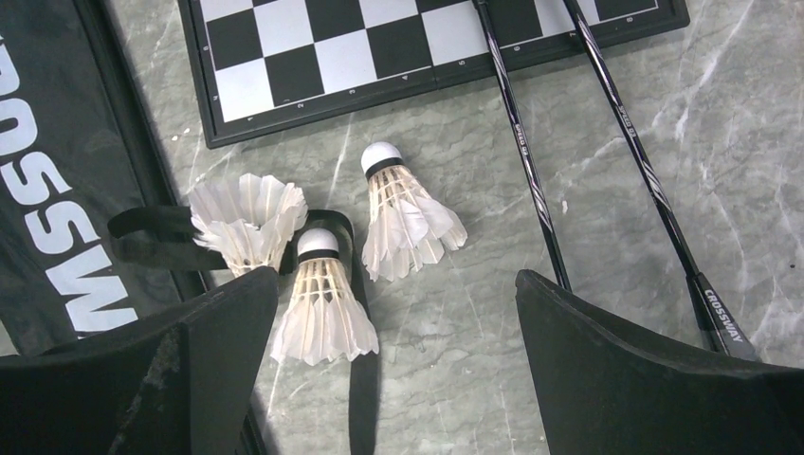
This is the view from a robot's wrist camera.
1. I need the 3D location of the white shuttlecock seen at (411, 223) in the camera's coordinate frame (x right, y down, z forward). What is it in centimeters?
(0.1, -0.1, 22.8)
